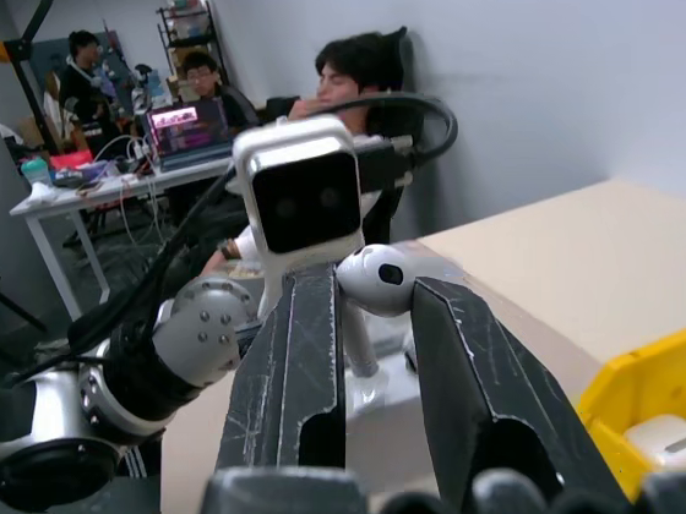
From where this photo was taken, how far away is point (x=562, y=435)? Depth: 6.1 cm.
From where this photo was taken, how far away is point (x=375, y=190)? Depth: 20.6 cm.
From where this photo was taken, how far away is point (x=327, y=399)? Depth: 6.0 cm.
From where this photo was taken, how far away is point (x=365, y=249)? Depth: 10.3 cm.
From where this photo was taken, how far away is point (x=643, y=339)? Depth: 44.6 cm.
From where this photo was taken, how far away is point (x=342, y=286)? Depth: 9.6 cm.
